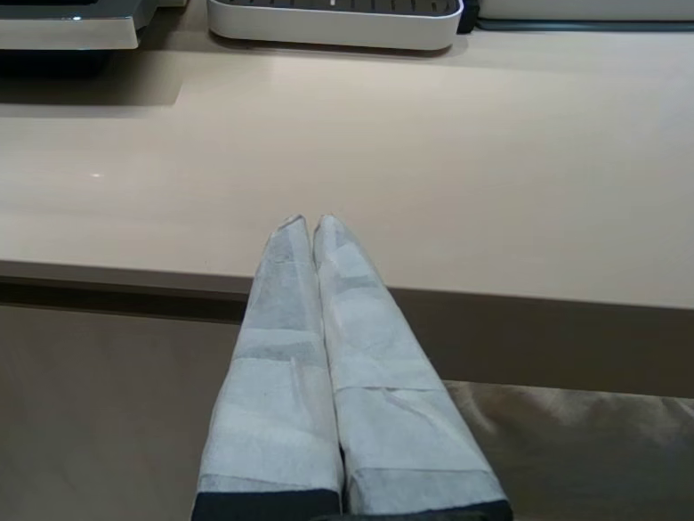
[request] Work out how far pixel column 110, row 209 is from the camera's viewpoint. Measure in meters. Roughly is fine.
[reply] Roughly 0.30 m.
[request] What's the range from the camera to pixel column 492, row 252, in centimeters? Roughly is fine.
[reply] Roughly 32 cm.
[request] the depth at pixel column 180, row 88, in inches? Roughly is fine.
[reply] Roughly 15 in.
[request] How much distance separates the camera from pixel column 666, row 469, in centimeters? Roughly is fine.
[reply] Roughly 69 cm.
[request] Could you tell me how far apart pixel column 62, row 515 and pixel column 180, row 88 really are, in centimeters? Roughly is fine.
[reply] Roughly 50 cm.
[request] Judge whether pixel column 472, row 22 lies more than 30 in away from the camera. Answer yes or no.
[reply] No.
